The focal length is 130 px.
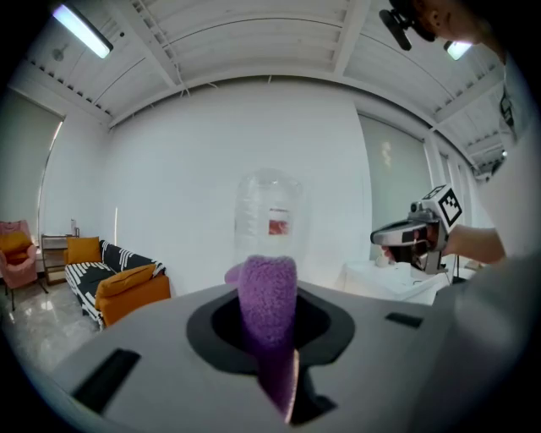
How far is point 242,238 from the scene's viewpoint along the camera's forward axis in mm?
498

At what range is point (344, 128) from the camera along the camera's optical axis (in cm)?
97.5

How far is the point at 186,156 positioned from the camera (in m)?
1.055

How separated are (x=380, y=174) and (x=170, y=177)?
2137mm

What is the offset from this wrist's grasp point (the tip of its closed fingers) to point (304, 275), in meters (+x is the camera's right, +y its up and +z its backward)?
(0.269, -0.409, -0.817)

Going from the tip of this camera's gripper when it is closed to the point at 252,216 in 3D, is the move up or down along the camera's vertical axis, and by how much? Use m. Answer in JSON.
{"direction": "up", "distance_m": 0.054}

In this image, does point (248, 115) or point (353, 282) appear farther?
point (248, 115)

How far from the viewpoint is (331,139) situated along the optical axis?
3.205ft

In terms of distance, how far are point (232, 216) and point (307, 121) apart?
42.87 inches

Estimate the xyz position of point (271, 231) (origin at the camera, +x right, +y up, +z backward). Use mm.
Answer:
(9, -57, -481)

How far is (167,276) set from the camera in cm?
99.2

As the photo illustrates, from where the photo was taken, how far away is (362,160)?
95.5 cm

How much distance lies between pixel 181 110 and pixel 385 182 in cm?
246.7

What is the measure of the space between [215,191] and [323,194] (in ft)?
2.894

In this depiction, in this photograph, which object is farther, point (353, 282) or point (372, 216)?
point (372, 216)

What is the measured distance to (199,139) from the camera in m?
1.055

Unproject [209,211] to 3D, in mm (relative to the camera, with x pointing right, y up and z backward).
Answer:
(-499, 44, -1002)

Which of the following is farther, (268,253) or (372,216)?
(372,216)

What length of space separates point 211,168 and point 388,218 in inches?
69.02

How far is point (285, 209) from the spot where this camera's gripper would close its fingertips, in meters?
0.416

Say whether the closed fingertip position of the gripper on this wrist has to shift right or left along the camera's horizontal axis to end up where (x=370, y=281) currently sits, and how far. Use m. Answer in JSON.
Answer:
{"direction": "right", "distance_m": 0.670}

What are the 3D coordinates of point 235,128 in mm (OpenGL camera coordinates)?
(-318, 829, -1036)

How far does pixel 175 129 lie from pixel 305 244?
5.939 feet

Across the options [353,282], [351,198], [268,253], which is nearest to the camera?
[268,253]

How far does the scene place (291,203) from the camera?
0.545 m

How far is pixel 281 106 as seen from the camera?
1022 mm

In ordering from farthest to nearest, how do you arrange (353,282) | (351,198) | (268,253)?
1. (351,198)
2. (353,282)
3. (268,253)
